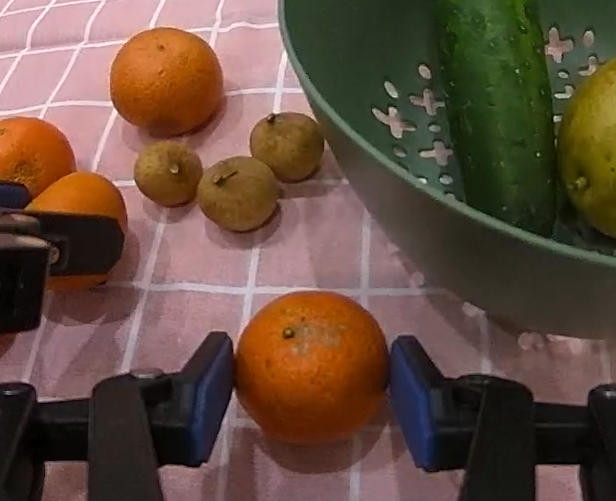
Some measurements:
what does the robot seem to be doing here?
picking up an orange fruit
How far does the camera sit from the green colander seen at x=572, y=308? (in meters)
0.133 m.
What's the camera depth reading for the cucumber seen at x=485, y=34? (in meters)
0.181 m.
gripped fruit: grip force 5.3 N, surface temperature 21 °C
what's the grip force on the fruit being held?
5.3 N
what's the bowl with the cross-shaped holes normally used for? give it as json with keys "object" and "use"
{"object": "colander", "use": "draining or rinsing food"}
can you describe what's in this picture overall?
a gripper with blue pads is closed around an orange citrus fruit on a pink cloth with white grid lines. more orange fruits and three small brownish round fruits sit nearby, and another gripper is partly visible at the left edge. at the upper right there's a green colander holding a cucumber and a yellowish-green fruit.
